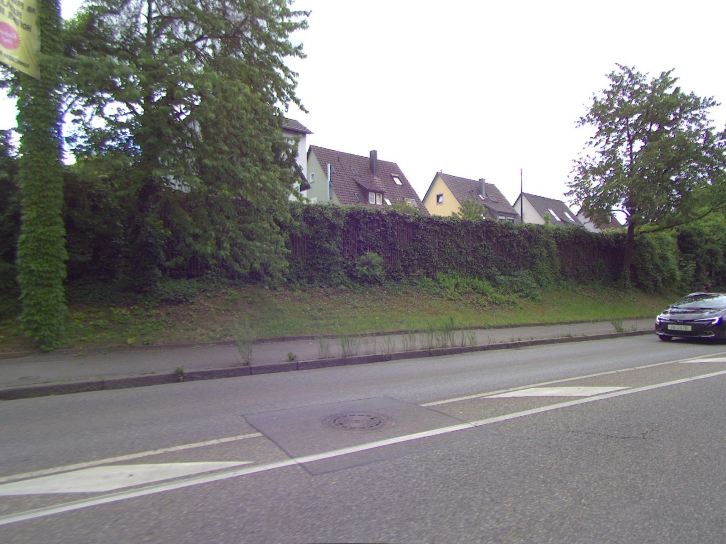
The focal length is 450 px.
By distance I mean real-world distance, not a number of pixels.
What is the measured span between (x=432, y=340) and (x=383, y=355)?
163 centimetres

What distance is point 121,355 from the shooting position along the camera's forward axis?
8.12 m

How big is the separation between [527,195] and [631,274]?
37.7 meters

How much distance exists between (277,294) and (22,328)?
656cm

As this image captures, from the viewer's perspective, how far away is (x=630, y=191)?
22557mm

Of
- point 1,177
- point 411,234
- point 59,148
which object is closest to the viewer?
point 59,148

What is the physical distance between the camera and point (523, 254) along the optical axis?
22.7 meters

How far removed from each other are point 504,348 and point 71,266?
35.4 ft

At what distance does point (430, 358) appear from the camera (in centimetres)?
916

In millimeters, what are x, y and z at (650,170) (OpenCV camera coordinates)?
(14203, -4814, 22445)

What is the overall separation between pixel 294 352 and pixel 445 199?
4454cm

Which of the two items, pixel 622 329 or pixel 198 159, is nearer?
pixel 198 159

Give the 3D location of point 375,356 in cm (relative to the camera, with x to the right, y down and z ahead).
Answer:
(25, 174, 952)

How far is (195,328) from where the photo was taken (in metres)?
10.4

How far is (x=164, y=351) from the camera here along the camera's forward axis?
861cm

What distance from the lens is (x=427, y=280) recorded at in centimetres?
1833

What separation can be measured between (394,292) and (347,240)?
2634 mm

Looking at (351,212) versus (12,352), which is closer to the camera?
(12,352)

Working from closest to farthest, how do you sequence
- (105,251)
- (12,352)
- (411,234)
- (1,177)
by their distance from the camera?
(12,352) → (1,177) → (105,251) → (411,234)

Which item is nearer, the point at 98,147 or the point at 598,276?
the point at 98,147

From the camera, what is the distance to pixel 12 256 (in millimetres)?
8294

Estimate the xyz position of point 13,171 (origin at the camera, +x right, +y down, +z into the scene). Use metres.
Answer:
(-7.13, -1.98, 8.99)

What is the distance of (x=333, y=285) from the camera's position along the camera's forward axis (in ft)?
50.7
